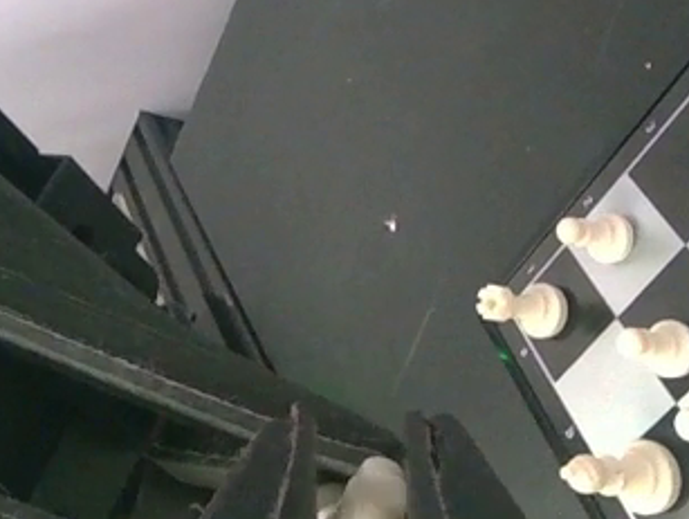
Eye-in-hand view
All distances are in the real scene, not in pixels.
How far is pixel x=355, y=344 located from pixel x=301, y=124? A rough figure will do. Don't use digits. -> One hundred thirty-four millimetres
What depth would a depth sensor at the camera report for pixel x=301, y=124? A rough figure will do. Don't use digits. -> Four hundred seventy-six millimetres
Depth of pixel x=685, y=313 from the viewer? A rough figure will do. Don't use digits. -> Two hundred fifty-two millimetres
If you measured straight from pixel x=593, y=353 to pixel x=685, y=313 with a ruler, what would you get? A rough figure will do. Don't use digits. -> Thirty-five millimetres
